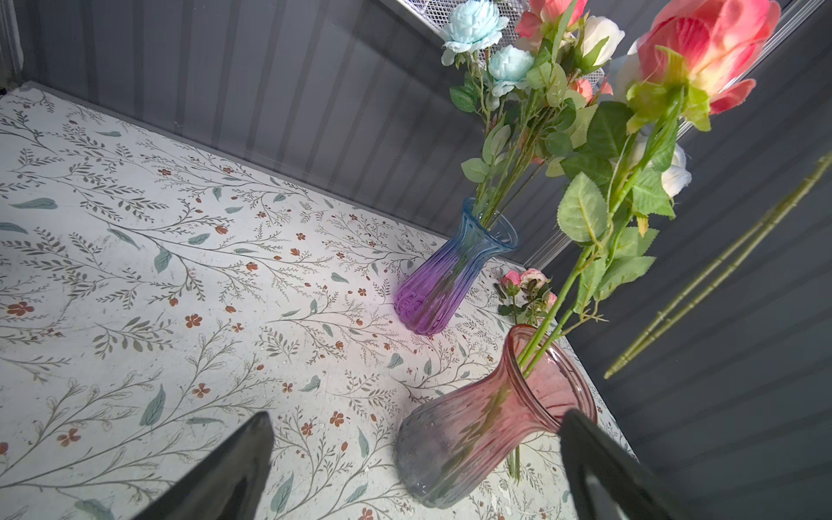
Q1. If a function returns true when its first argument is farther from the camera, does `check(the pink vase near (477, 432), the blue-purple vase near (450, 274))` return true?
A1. No

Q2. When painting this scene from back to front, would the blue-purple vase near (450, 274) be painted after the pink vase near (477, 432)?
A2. No

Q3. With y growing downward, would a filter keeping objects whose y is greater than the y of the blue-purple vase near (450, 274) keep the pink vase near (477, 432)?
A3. Yes

